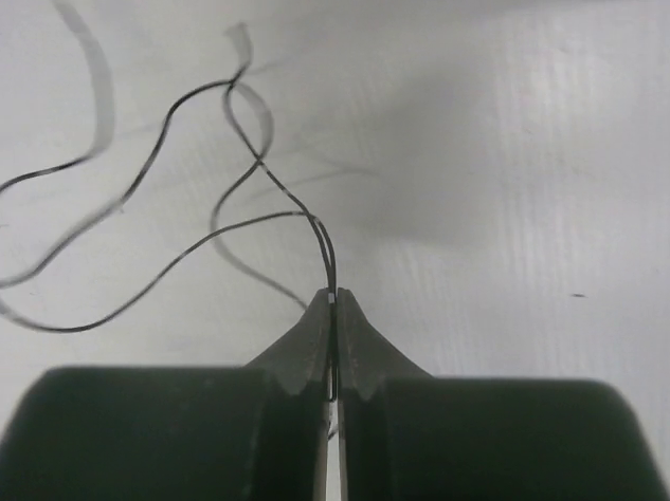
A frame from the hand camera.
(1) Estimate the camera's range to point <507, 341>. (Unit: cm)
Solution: 18
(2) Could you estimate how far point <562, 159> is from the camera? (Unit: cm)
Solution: 15
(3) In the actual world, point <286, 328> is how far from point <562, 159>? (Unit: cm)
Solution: 14
